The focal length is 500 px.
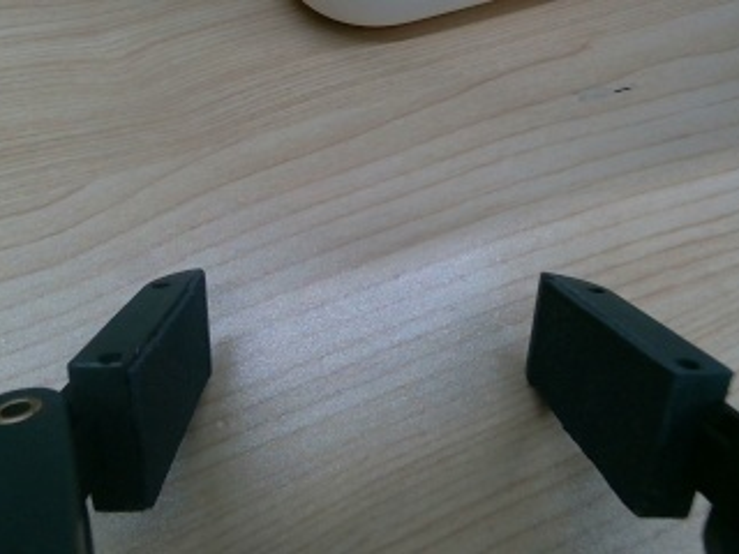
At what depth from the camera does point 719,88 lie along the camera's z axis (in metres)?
0.16

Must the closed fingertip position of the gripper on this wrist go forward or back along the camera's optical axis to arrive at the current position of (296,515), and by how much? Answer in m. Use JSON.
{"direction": "back", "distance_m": 0.019}

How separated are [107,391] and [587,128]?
0.466ft

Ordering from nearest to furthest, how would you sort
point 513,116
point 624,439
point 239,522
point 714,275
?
point 624,439
point 239,522
point 714,275
point 513,116

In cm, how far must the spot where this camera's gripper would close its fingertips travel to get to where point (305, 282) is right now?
1.6

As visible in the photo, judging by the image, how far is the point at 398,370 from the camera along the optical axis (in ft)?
0.36

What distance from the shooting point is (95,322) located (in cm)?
10.9

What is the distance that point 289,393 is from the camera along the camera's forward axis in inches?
4.17

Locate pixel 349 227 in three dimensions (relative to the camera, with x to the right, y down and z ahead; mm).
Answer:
(-5, -13, 127)

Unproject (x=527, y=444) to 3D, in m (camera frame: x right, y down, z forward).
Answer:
(0.032, 0.034, 0.106)

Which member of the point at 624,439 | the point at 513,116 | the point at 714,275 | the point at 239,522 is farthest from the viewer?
the point at 513,116

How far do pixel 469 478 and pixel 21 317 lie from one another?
104 millimetres

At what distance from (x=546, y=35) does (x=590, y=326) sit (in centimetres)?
12.8

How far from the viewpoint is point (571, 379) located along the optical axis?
8.1cm

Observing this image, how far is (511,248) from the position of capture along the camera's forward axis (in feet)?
0.42

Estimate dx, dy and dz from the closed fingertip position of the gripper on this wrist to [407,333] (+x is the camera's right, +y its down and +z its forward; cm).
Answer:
(1.0, 0.5, 0.1)

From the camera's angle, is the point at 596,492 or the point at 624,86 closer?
the point at 596,492

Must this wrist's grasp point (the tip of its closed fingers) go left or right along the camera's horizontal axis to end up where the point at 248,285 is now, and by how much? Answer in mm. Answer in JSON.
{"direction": "left", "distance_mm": 27}

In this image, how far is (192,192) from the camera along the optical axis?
128 mm

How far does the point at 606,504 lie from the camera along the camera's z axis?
0.10 metres

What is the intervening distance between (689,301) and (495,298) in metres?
0.05

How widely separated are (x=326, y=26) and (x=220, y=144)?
0.193ft

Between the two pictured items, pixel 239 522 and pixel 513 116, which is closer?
pixel 239 522

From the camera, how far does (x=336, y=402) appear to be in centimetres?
10.6

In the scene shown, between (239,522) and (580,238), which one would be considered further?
(580,238)

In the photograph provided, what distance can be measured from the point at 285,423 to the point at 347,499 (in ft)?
0.06

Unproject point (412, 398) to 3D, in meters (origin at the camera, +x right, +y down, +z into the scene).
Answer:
(0.009, 0.026, 0.108)
